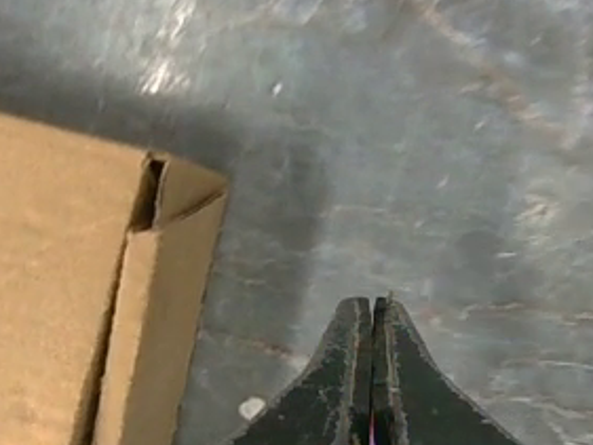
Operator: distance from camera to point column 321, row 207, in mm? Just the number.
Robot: 192
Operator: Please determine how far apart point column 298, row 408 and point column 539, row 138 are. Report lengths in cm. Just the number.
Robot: 11
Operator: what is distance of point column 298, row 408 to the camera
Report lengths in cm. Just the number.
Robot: 10
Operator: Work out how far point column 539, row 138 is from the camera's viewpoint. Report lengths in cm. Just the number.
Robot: 18
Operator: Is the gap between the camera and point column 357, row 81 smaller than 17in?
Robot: yes
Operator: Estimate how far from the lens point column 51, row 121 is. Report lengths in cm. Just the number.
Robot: 20
